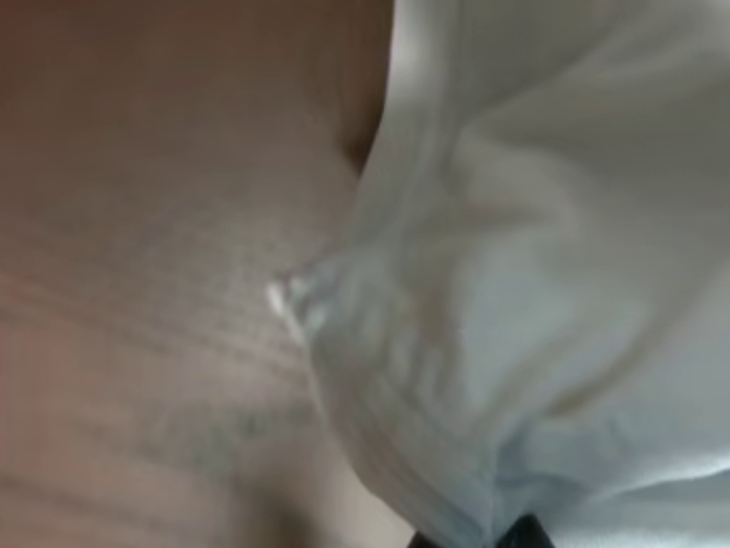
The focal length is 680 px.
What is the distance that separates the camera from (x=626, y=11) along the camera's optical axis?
19.5cm

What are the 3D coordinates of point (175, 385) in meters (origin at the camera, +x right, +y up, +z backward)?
(-0.067, -0.041, -0.261)

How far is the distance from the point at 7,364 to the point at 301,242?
0.370ft

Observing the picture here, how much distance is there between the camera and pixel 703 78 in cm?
19.5

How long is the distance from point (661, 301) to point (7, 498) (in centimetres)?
25.0

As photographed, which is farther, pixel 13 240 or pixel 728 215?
pixel 13 240

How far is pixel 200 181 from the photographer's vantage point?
23.7 cm

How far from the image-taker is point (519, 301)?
0.199 meters

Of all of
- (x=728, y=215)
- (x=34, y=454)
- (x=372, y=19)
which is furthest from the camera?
(x=34, y=454)

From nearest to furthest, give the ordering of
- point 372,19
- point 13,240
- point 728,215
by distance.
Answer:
point 728,215
point 372,19
point 13,240

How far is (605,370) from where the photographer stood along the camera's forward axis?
20.0 cm

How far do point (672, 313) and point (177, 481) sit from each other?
0.194 meters

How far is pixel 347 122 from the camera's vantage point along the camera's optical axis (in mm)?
229

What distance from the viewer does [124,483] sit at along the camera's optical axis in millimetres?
274

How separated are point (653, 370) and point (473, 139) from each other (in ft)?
0.301

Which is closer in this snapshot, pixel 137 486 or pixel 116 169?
pixel 116 169

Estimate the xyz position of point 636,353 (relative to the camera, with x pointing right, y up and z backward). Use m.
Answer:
(0.084, -0.024, -0.199)

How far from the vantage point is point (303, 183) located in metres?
0.236

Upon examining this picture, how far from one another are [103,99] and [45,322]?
80 mm

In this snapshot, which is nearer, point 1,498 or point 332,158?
point 332,158

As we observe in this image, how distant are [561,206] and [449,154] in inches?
1.56

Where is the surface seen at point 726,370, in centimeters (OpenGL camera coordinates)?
(11.4, -3.0, -19.9)

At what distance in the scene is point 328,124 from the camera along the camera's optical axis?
0.753 feet
